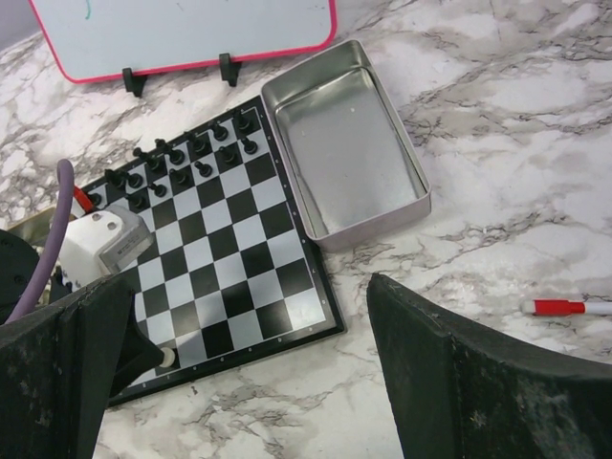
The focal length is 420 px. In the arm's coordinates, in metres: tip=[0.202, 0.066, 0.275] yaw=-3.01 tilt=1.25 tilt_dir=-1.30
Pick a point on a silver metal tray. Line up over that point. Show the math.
Silver metal tray: at (360, 186)
Where the gripper would land: (369, 342)
Gap right in the picture ~ 0.007 m (measured parallel to the ground, though from here the point appears left of the landing spot)
Gap up in the picture ~ 0.151 m
Picture right, in the arm's axes = (cos(yaw), sin(yaw)) = (cos(-3.01), sin(-3.01)) = (-0.991, -0.131)
Picture up, in the arm's axes = (-sin(yaw), cos(yaw)) = (0.131, -0.991)
Move = gap right * picture right + gap up * picture up = 0.007 * (-0.991, -0.131) + 0.151 * (0.131, -0.991) = (0.013, -0.151) m
Target = tip + move = (0.202, 0.066) + (0.013, -0.151) = (0.215, -0.085) m
Length of the move = sqrt(0.013**2 + (-0.151)**2) = 0.152 m
Lined up before moving (within 0.02 m)? 0.152 >= 0.02, so no
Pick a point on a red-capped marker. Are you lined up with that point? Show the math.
Red-capped marker: at (535, 306)
Where the gripper would land: (369, 342)
Gap right in the picture ~ 0.134 m
Gap up in the picture ~ 0.021 m
Picture right, in the arm's axes = (cos(yaw), sin(yaw)) = (cos(-3.01), sin(-3.01)) = (-0.991, -0.131)
Picture up, in the arm's axes = (-sin(yaw), cos(yaw)) = (0.131, -0.991)
Move = gap right * picture right + gap up * picture up = 0.134 * (-0.991, -0.131) + 0.021 * (0.131, -0.991) = (-0.130, -0.038) m
Target = tip + move = (0.202, 0.066) + (-0.130, -0.038) = (0.072, 0.028) m
Length of the move = sqrt((-0.130)**2 + (-0.038)**2) = 0.135 m
Lined up (within 0.02 m)? 0.135 >= 0.02, so no
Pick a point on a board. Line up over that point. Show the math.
Board: at (229, 279)
Where the gripper would land: (369, 342)
Gap right in the picture ~ -0.133 m
Gap up in the picture ~ 0.068 m
Picture right, in the arm's axes = (cos(yaw), sin(yaw)) = (cos(-3.01), sin(-3.01)) = (-0.991, -0.131)
Picture up, in the arm's axes = (-sin(yaw), cos(yaw)) = (0.131, -0.991)
Move = gap right * picture right + gap up * picture up = -0.133 * (-0.991, -0.131) + 0.068 * (0.131, -0.991) = (0.141, -0.050) m
Target = tip + move = (0.202, 0.066) + (0.141, -0.050) = (0.343, 0.016) m
Length of the move = sqrt(0.141**2 + (-0.050)**2) = 0.150 m
Lined up before moving (within 0.02 m)? 0.150 >= 0.02, so no
